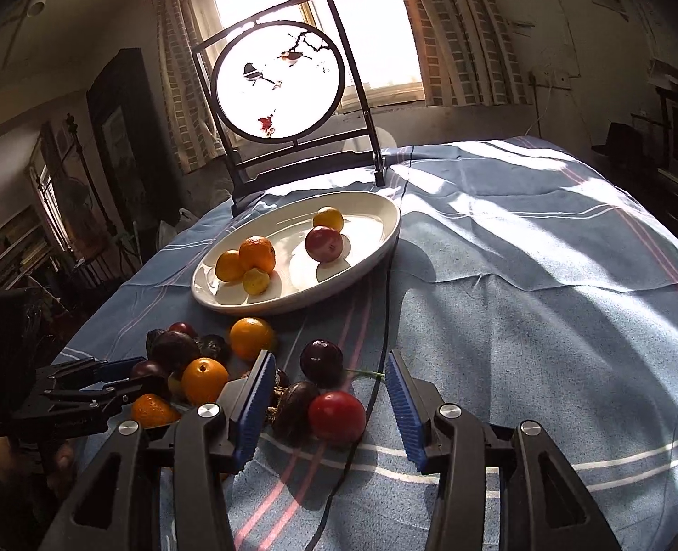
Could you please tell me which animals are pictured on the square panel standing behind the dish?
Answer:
The panel is actually round rather than square, and it has birds on it.
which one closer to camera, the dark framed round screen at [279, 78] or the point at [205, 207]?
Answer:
The dark framed round screen at [279, 78]
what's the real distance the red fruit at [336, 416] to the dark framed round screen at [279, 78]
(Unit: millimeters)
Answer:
About 632 mm
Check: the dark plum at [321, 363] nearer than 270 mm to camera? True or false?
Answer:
True
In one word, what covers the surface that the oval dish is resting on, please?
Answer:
Tablecloth
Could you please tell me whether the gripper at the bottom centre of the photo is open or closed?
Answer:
It is open.
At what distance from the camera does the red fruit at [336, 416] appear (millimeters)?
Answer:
About 129 mm
